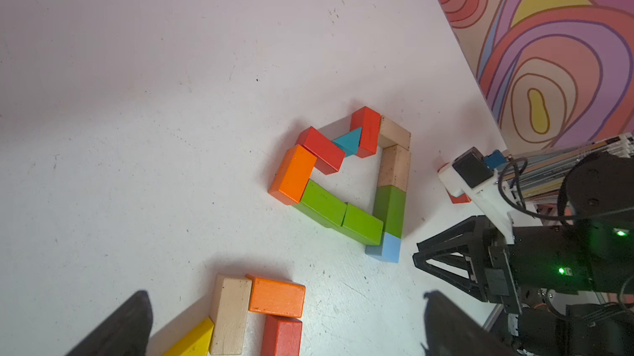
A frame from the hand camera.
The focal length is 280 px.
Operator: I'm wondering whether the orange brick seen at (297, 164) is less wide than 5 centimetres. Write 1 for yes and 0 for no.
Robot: 1
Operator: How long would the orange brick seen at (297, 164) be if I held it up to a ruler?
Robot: 6.4 centimetres
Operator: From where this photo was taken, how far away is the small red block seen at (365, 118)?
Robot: 39.4 centimetres
